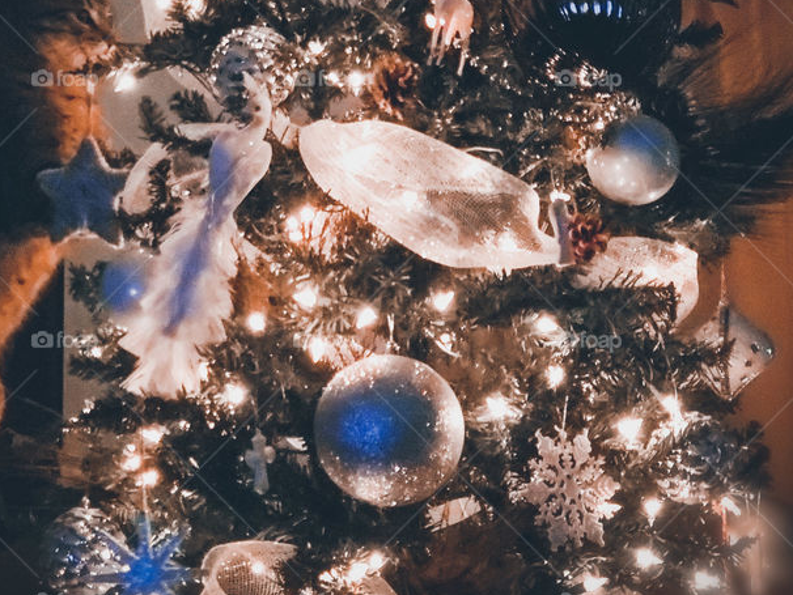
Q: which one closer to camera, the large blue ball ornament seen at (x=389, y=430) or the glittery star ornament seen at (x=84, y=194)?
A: The nearer one is the large blue ball ornament.
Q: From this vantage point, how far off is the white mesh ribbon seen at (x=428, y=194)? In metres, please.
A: 0.842 metres, roughly.
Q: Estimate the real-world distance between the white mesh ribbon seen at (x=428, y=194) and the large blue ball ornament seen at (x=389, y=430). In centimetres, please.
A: My estimate is 15.5 centimetres.
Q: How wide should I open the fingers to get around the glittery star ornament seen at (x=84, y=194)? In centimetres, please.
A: 7.1 centimetres
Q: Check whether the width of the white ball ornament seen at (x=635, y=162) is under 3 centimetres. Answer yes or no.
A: No.
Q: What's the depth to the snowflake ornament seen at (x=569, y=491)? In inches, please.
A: Depth: 34.4 inches.
